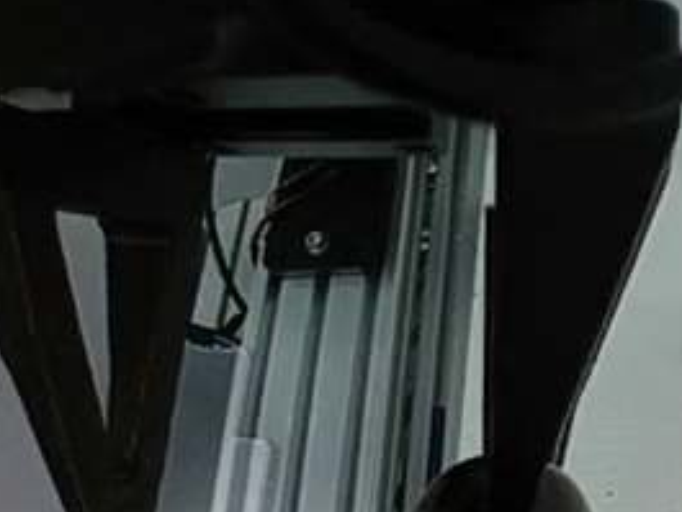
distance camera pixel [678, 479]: Approximately 14.8 in.
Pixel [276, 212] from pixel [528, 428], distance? Approximately 16.4 in.
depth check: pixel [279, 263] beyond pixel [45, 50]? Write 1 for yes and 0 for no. 1
